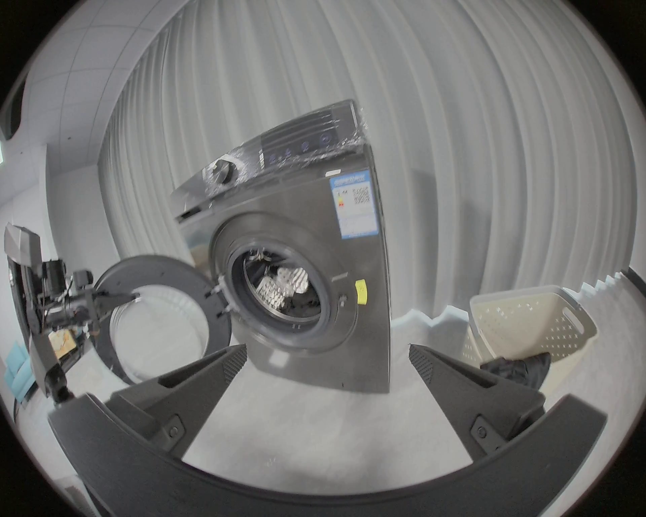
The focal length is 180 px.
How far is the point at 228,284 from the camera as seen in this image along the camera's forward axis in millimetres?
502

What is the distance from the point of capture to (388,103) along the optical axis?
0.50 metres

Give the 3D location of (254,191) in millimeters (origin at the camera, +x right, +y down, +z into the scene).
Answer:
(-139, -138, 329)

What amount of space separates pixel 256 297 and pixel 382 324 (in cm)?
42.6

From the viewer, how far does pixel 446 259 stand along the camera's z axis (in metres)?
0.69

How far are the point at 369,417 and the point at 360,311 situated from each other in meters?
0.44

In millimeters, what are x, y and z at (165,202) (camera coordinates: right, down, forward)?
(-1220, -433, 1032)

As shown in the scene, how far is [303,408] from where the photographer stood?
53.4 cm

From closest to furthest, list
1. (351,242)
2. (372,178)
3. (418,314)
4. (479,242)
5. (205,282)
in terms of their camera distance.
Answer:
(372,178) < (351,242) < (205,282) < (479,242) < (418,314)

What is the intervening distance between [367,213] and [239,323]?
0.57 meters

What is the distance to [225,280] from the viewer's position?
0.50 meters

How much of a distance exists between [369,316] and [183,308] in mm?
498

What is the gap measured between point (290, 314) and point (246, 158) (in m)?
0.50

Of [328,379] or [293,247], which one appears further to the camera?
[328,379]

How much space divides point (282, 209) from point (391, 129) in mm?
564

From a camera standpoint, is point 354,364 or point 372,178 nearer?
point 372,178

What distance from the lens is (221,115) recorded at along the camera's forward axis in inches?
26.49

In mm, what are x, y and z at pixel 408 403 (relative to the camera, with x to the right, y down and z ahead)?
(298, 507, 463)

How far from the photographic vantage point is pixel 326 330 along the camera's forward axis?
1.484 ft

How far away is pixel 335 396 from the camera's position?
562 mm

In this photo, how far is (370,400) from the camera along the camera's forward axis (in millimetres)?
518

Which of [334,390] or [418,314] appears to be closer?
[334,390]

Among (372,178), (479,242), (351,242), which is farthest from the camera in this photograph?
(479,242)
